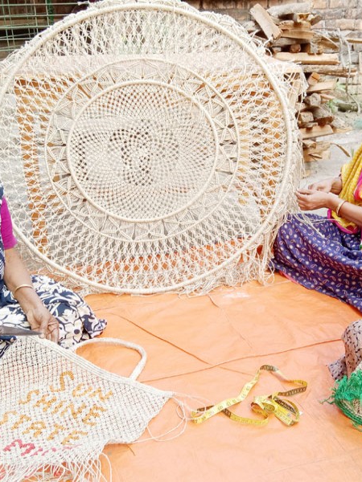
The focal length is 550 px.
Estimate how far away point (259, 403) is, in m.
1.785
